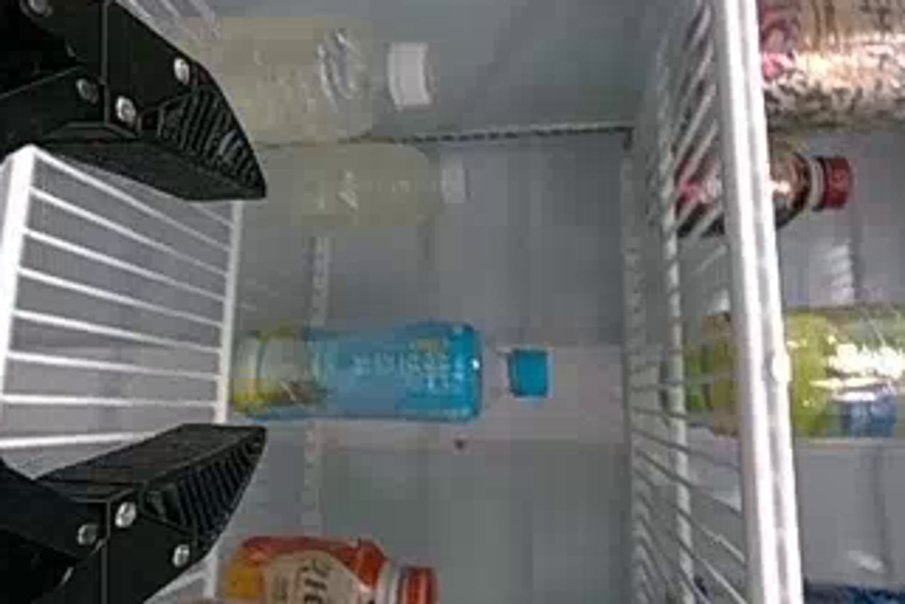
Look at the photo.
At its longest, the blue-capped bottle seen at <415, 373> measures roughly 0.203 m.
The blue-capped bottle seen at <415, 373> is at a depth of 0.375 m.
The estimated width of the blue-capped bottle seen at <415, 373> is 0.055 m.
